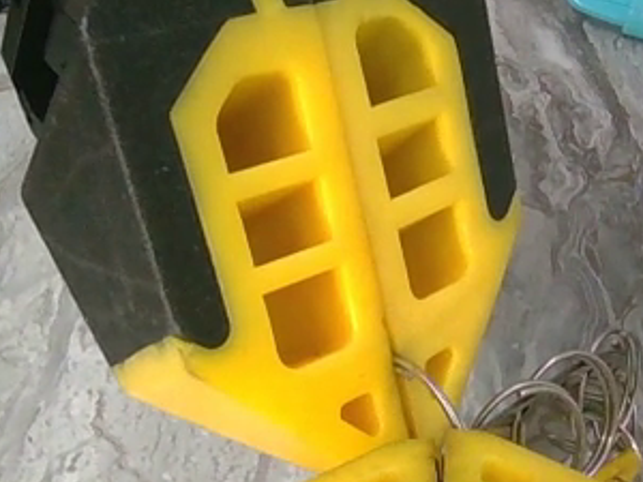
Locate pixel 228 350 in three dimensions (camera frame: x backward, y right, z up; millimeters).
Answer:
(-93, -10, -11)

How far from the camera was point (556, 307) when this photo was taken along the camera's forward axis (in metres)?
0.332

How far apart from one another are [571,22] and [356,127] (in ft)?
1.265

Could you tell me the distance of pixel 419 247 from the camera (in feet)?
0.368

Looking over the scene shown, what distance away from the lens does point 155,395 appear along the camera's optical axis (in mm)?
107

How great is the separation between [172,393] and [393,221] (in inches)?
1.28

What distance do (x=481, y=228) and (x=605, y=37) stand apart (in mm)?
370

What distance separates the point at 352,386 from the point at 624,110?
1.132ft

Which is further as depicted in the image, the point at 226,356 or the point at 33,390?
the point at 33,390

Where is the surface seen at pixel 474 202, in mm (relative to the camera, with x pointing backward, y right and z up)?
(-109, 20, 5)

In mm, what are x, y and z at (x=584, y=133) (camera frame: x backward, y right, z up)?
(-392, 127, 52)

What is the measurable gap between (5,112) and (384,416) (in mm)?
331

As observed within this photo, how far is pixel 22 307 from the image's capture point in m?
0.329

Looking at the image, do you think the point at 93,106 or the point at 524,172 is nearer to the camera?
the point at 93,106

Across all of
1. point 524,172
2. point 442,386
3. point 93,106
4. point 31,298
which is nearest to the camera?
point 93,106

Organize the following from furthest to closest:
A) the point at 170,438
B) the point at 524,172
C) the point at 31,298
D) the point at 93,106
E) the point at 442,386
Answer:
1. the point at 524,172
2. the point at 31,298
3. the point at 170,438
4. the point at 442,386
5. the point at 93,106

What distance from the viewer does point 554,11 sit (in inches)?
17.72

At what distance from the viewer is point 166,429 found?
0.300 meters

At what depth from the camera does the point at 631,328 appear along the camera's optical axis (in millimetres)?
326

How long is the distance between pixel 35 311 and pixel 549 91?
256 millimetres

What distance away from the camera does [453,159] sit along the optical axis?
0.106 meters

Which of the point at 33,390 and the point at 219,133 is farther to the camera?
the point at 33,390

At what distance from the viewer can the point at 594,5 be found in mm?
428
